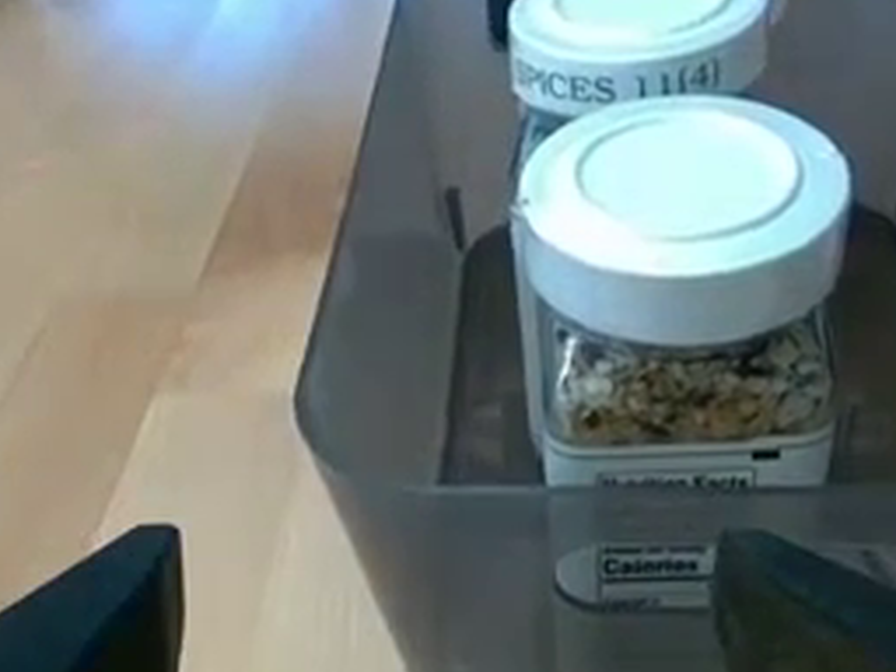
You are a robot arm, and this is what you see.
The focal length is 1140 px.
(1) Looking at the picture, what's the actual width of the white lid near (680, 194)?
(a) 9.2 centimetres (b) 4.3 centimetres
Solution: b
(2) depth of the white lid near (680, 194)
(a) 15.5 centimetres (b) 7.3 centimetres (c) 3.5 centimetres (d) 1.6 centimetres
Solution: a
(3) Estimate the distance from the camera to the white-lidded jar near (635, 26).
(a) 19.1 centimetres (b) 38.5 centimetres
Solution: a
